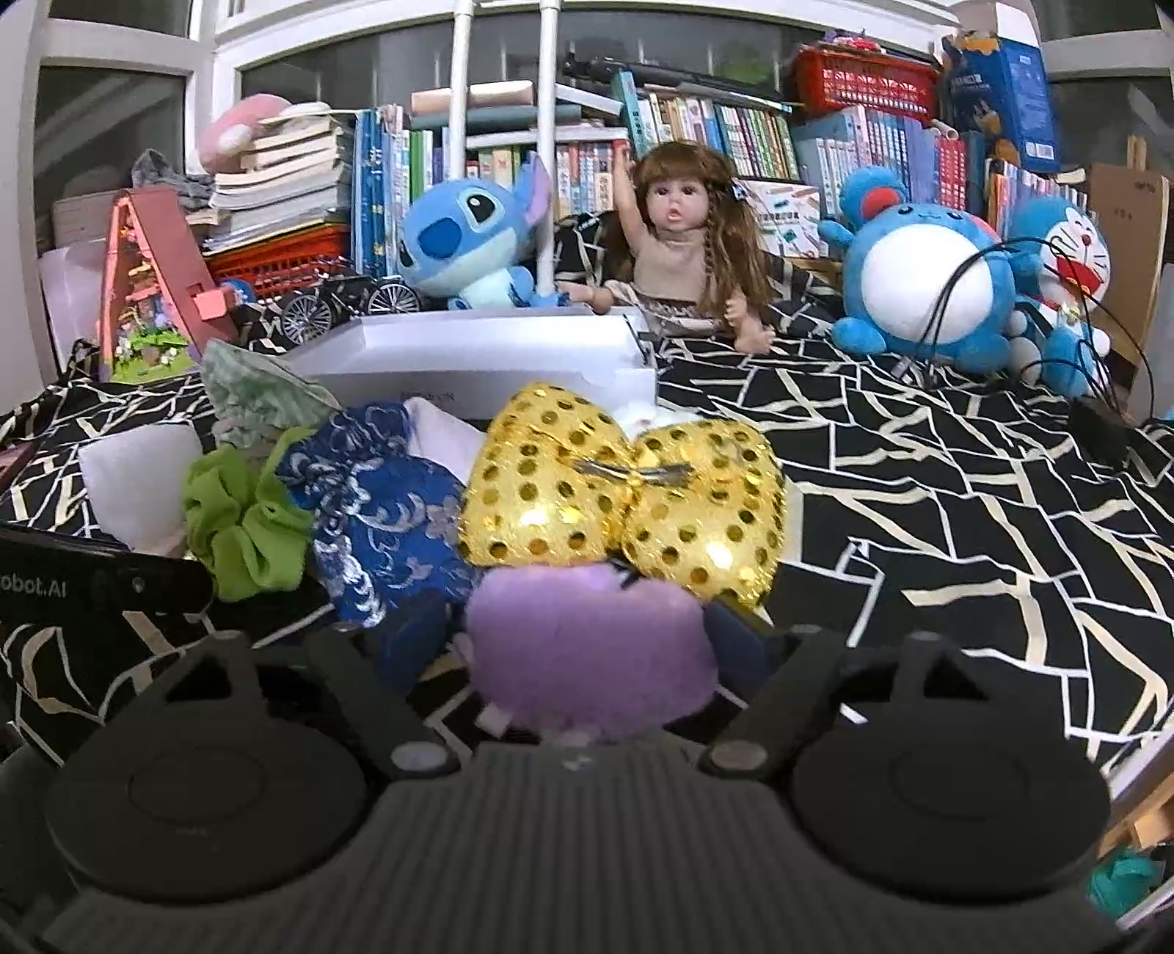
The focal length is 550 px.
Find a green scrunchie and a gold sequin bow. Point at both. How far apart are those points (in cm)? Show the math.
Green scrunchie: pixel (246, 531), depth ≈ 18.3 cm
Gold sequin bow: pixel (560, 492), depth ≈ 17.6 cm
Gap in the image plane ≈ 12.4 cm
Depth gap = 18.3 - 17.6 = 0.7 cm
Total distance = √(gap in the image plane² + depth gap²) = √(12.4² + 0.7²) = 12.4 cm
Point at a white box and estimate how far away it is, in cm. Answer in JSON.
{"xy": [446, 376], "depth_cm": 33.6}
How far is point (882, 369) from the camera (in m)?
0.462
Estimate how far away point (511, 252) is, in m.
0.531
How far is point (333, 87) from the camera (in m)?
0.757
